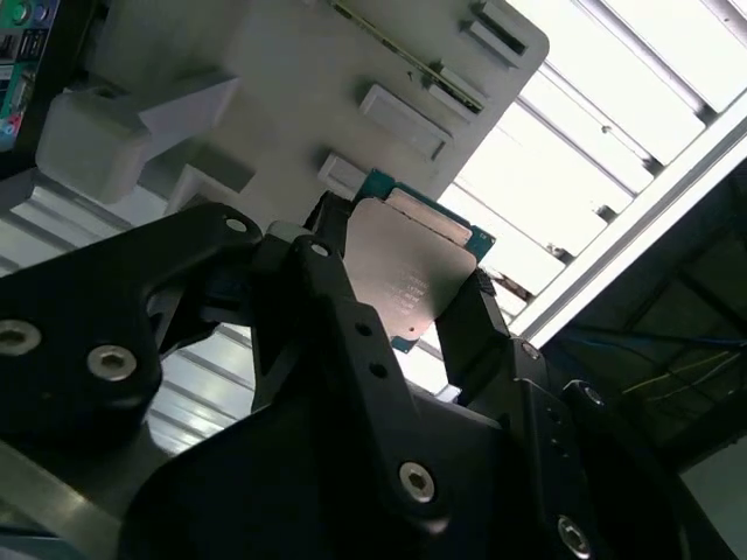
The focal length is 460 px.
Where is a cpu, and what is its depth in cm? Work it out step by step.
Location: (407, 264)
Edges: (349, 218), (450, 302)
Size in the image = √((450 − 349)² + (302 − 218)²) = 131 px
Physical size ≈ 4.3 cm
Depth = focal length × physical size / size in the image = 460 × 4.3 / 131 = 15.1 cm
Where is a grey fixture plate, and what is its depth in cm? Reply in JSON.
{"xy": [269, 82], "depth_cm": 26.9}
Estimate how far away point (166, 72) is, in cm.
26.8
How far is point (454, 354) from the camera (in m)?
0.141
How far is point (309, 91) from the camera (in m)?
0.271
